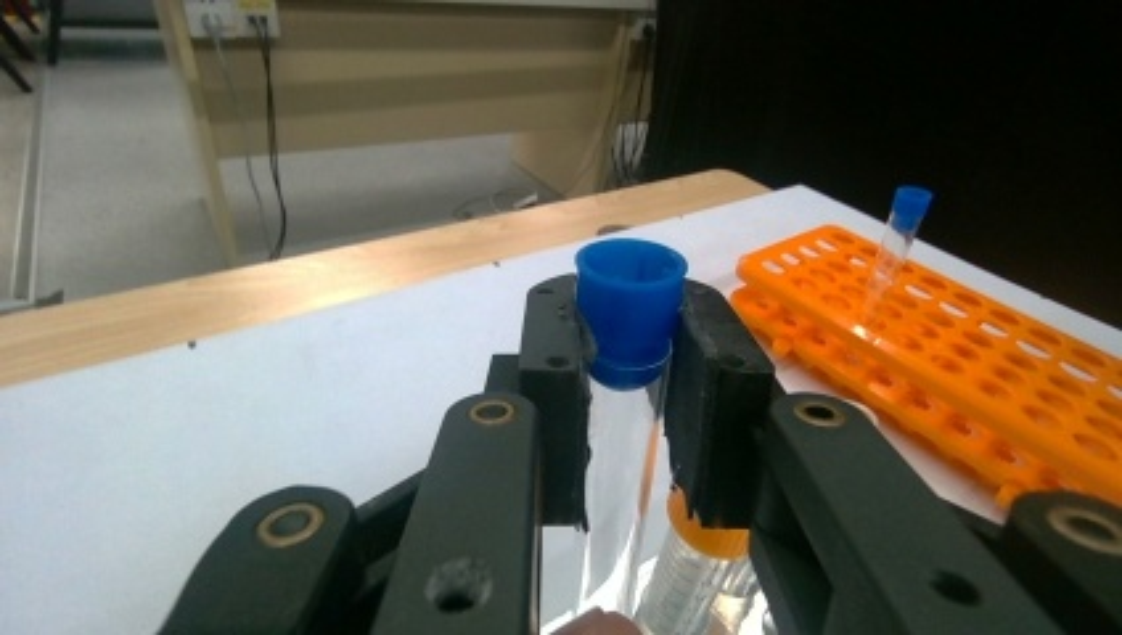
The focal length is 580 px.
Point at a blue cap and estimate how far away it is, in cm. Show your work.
Location: (641, 334)
Opposite edges: (583, 313), (678, 313)
Size in pixels = 678 - 583 = 95 px
Physical size ≈ 1.6 cm
Depth = focal length · physical size / size in pixels = 580 · 1.6 / 95 = 9.8 cm
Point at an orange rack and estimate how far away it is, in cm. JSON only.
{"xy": [991, 384], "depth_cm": 29.8}
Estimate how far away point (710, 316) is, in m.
0.10
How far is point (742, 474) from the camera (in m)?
0.08
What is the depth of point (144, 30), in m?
3.30
